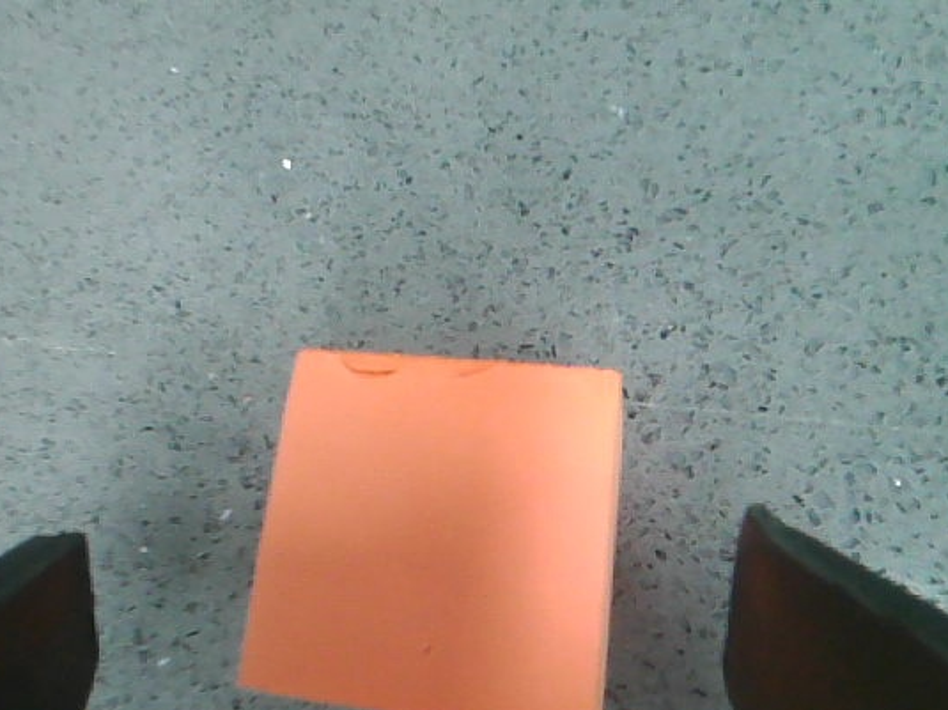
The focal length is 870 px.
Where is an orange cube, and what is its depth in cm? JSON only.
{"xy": [431, 585], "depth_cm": 14.2}
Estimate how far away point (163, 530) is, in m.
0.224
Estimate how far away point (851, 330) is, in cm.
19.5
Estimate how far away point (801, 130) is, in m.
0.211
